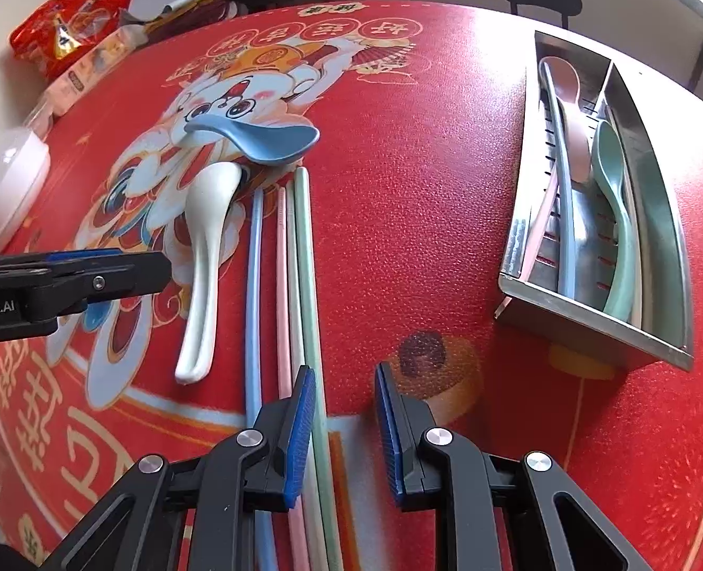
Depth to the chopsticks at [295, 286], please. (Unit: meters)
0.152 meters
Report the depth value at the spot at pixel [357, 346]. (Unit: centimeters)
13.9 centimeters
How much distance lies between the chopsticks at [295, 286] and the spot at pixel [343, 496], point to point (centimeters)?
9.7 centimeters
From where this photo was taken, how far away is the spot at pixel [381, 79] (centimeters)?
22.8 centimeters
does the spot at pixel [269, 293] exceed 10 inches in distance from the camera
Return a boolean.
false
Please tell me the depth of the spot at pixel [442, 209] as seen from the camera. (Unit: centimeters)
16.3 centimeters
